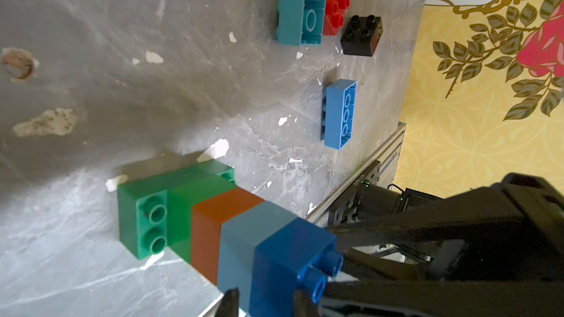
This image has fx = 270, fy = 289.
**distance left right from fingers to the light blue brick located at (245, 230) in inches? Reply in plain English.**
Just about 0.3 inches left.

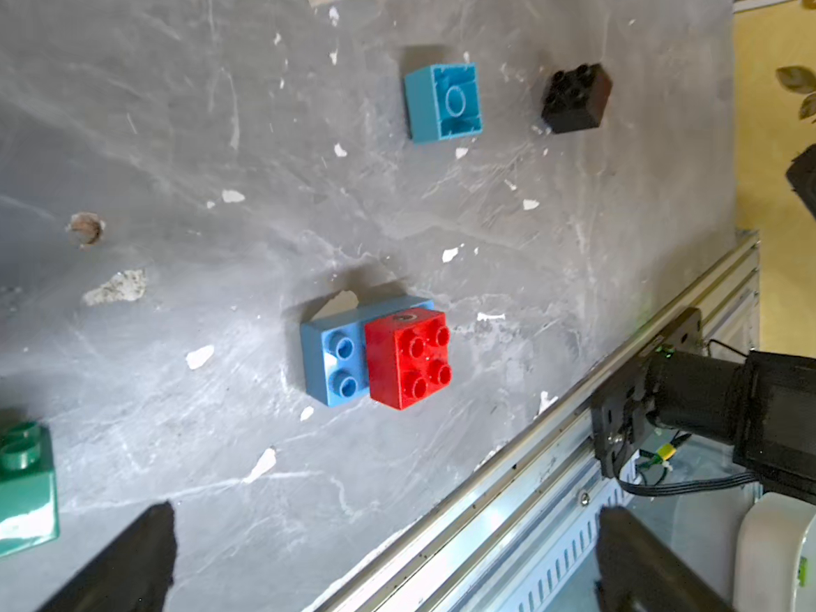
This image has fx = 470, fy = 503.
**distance left right from fingers to the red lego brick in inches? Reply in plain English.**
Just about 0.5 inches right.

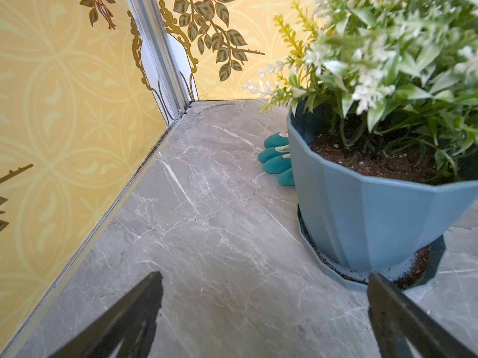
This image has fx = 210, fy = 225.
**distance left right from fingers to the potted plant in inches? Reply in plain English.**
Just about 2.5 inches right.

